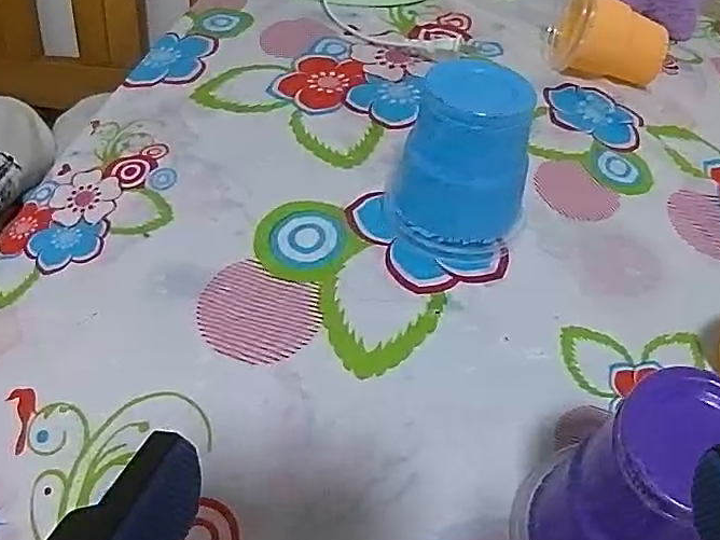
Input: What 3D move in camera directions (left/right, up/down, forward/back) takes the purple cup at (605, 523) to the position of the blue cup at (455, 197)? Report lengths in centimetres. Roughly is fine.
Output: left by 4 / up by 11 / forward by 13
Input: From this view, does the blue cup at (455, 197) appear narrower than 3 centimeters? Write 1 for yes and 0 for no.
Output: 0
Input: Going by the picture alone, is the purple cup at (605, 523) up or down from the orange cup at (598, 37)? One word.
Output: down
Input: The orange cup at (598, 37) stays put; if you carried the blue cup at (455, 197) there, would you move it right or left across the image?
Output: right
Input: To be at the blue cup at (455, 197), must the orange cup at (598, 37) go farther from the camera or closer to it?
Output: closer
